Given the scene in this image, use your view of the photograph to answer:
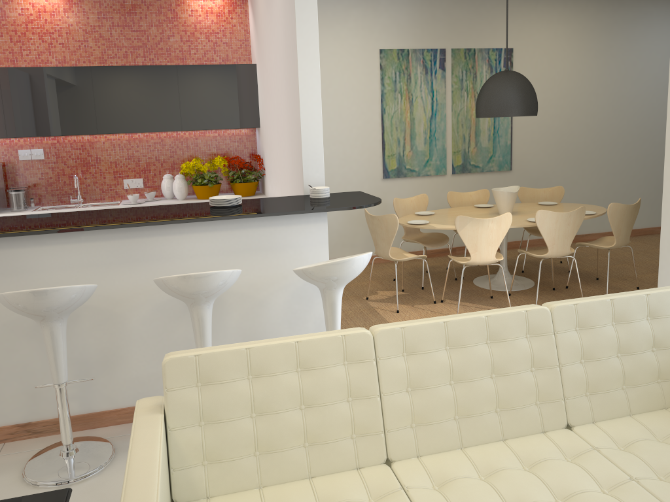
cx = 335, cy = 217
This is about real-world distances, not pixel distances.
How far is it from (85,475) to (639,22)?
26.1 ft

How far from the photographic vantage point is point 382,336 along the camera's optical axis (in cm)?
224

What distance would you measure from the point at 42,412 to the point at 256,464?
6.20 feet

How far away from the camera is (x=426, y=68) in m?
6.86

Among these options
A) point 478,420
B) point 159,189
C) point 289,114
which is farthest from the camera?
point 159,189

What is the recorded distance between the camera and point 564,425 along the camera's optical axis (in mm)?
2368

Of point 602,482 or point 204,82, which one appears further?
point 204,82

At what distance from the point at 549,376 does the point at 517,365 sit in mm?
156

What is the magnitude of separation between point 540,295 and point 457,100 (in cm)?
265

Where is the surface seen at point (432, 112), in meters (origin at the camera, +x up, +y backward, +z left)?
(1.26, -6.96, -1.17)

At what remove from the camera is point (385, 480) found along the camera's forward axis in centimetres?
208

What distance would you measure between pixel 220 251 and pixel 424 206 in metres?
3.41

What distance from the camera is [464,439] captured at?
2261mm

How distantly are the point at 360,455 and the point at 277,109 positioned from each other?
340 cm

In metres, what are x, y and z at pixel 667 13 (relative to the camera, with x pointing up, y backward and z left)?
(2.68, -7.62, -4.38)

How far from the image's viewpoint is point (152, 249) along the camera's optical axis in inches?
132

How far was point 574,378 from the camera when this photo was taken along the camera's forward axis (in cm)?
241

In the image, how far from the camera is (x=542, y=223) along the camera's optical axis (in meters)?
5.08

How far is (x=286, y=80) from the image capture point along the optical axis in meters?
4.48

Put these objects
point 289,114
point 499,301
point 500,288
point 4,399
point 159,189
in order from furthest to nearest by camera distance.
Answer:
point 159,189 → point 500,288 → point 499,301 → point 289,114 → point 4,399

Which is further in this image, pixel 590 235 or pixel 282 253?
pixel 590 235

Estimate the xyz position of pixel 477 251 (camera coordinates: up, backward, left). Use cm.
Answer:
(-30, -500, -123)

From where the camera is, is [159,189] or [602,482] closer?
[602,482]
